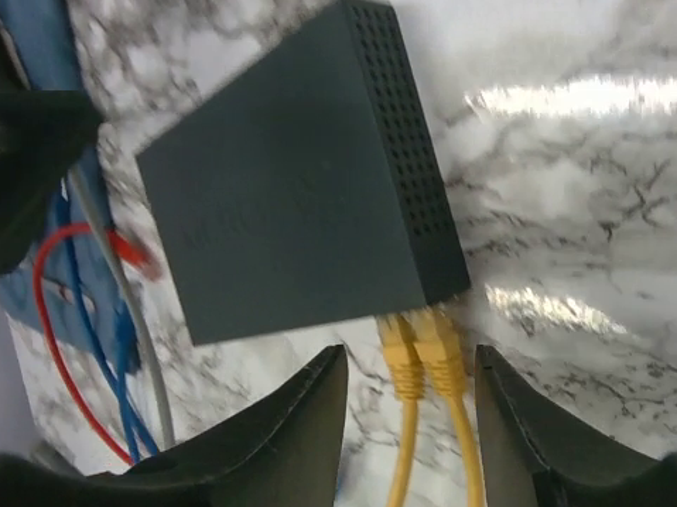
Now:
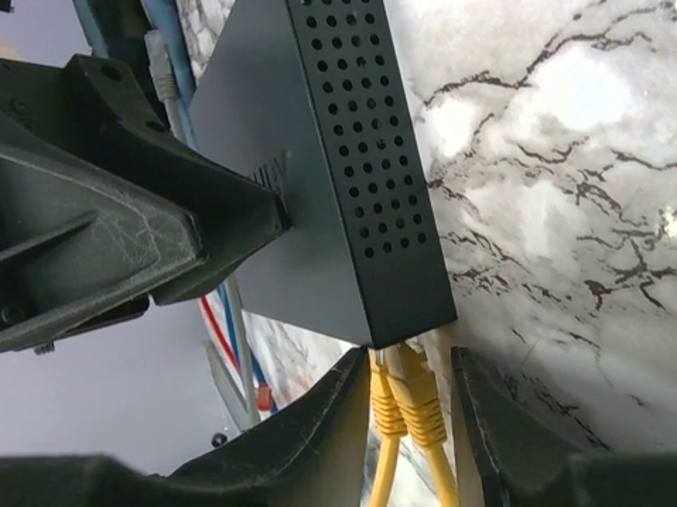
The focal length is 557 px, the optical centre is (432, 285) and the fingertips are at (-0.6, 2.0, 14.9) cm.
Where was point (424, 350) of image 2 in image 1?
[446, 316]
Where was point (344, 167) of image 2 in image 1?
[396, 166]
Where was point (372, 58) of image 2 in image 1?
[405, 91]
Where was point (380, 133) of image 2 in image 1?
[415, 144]
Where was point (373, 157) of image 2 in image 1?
[412, 161]
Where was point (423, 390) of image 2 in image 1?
[451, 346]
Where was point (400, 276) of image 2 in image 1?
[435, 251]
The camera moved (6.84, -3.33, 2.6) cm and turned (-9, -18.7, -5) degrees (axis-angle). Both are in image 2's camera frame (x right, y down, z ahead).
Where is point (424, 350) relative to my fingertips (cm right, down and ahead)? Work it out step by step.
In image 1: (446, 316)
Lens distortion: small
Corrected for the turn = (446, 316) rotated by (9, 18.7, 5) degrees = (638, 236)
Parallax in x = 638 − 424 = 214 px
Pixels from centre = 638 − 432 = 206 px
Depth = (focal length × move right − pixels from centre × move ahead) ÷ parallax = (557 × 6.84 − 206 × 2.6) ÷ 214 = (3809.88 − 535.6) ÷ 214 = 3274.28 ÷ 214 = 15.3 cm
Right of the camera = (x − centre x) × depth ÷ focal length = (424 − 432) × 15.3 ÷ 557 = -0.2 cm
Down from the camera = (y − centre y) × depth ÷ focal length = (350 − 285) × 15.3 ÷ 557 = 1.8 cm
From the fingertips = (right, down, depth) − fingertips = (-0.2, 1.8, 15.3) − (-0.6, 2.0, 14.9) = (0.4, -0.2, 0.4) cm
Would the fingertips close on that exact spot? yes
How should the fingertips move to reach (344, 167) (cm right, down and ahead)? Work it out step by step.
In image 1: (396, 166)
Lens distortion: small
Corrected for the turn = (396, 166) rotated by (9, 18.7, 5) degrees = (600, 69)
Parallax in x = 600 − 344 = 256 px
Pixels from centre = 600 − 432 = 168 px
Depth = (focal length × move right − pixels from centre × move ahead) ÷ parallax = (557 × 6.84 − 168 × 2.6) ÷ 256 = (3809.88 − 436.8) ÷ 256 = 3373.08 ÷ 256 = 13.2 cm
Right of the camera = (x − centre x) × depth ÷ focal length = (344 − 432) × 13.2 ÷ 557 = -2.1 cm
Down from the camera = (y − centre y) × depth ÷ focal length = (167 − 285) × 13.2 ÷ 557 = -2.8 cm
From the fingertips = (right, down, depth) − fingertips = (-2.1, -2.8, 13.2) − (-0.6, 2.0, 14.9) = (-1.5, -4.8, -1.7) cm
Would the fingertips close on that exact spot? no
